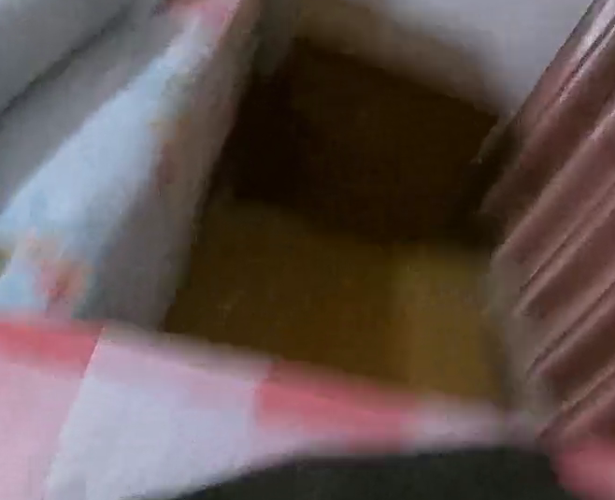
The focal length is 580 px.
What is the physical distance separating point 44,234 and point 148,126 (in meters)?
0.21

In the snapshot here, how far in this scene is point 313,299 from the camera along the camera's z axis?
1086 millimetres

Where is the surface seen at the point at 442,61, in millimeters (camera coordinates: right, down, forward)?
(278, -421, 1183)

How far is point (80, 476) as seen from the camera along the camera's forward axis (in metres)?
0.15

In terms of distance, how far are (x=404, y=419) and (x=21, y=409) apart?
0.13 meters

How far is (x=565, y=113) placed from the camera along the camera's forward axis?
116.6 centimetres

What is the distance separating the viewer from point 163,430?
16.7 cm

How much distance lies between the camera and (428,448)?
19.0cm

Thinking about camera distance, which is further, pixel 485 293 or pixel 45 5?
pixel 485 293

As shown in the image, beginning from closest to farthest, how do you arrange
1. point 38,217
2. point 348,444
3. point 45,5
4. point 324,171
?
point 348,444
point 38,217
point 45,5
point 324,171

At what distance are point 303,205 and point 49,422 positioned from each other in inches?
47.07

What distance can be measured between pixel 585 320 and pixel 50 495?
3.276 ft

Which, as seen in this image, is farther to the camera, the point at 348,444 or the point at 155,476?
the point at 348,444

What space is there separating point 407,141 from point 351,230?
253 mm

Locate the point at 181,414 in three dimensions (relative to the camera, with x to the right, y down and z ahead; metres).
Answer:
(-0.040, 0.050, 0.172)

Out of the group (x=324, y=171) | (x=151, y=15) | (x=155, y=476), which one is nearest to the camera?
(x=155, y=476)

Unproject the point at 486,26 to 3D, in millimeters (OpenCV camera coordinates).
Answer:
(432, -593, 1350)

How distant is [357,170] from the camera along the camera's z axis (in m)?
1.27

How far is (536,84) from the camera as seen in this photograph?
136.0 cm

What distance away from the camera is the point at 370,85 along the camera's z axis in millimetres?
1143

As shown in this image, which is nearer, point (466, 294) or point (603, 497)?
point (603, 497)

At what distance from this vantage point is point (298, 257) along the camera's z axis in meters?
1.17

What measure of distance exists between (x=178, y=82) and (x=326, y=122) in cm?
52.3
